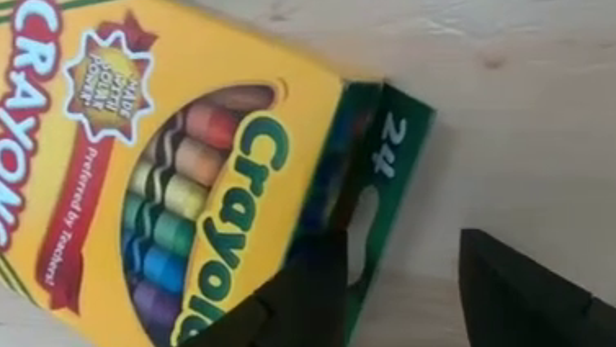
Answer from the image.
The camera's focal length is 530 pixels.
How far is the point at <144, 221> from me, looking through this camera (centimetres)? No need to be exact.
approximately 11 centimeters
Quick sanity check: the yellow-and-green crayon box seen at <142, 174> more than 20 centimeters out from the camera?
nope
Given 8 centimeters, is the point at <165, 238> nearer the camera than that?
nope
